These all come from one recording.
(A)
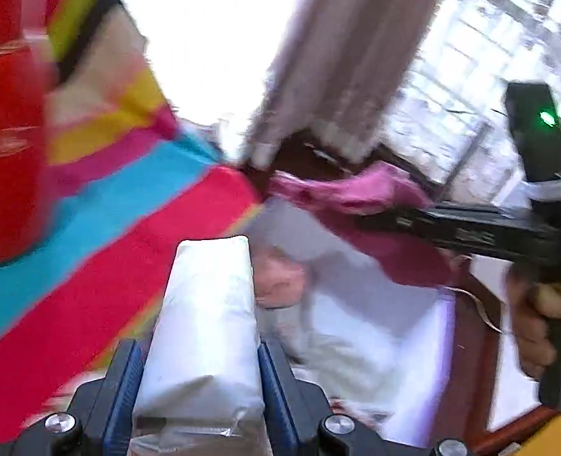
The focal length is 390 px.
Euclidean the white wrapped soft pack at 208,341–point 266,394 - 2 cm
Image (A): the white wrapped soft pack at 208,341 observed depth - 11 cm
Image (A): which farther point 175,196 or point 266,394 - point 175,196
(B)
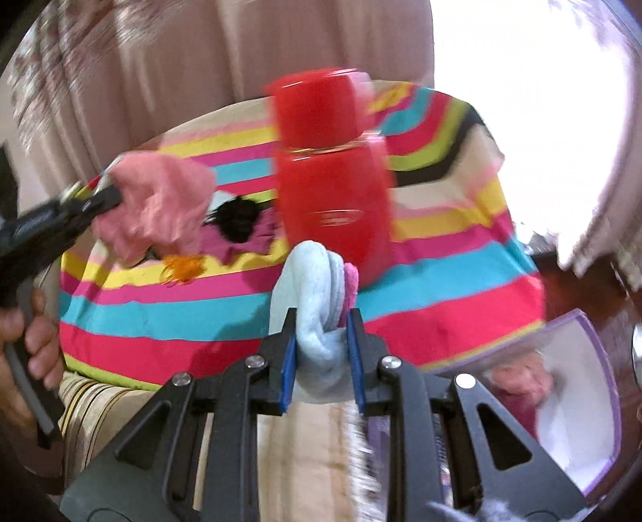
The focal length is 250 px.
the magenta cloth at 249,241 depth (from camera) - 36 cm
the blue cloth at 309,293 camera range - 11 cm
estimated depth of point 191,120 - 52 cm
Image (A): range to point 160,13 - 89 cm
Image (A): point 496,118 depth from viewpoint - 163 cm
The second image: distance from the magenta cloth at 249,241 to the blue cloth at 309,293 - 28 cm
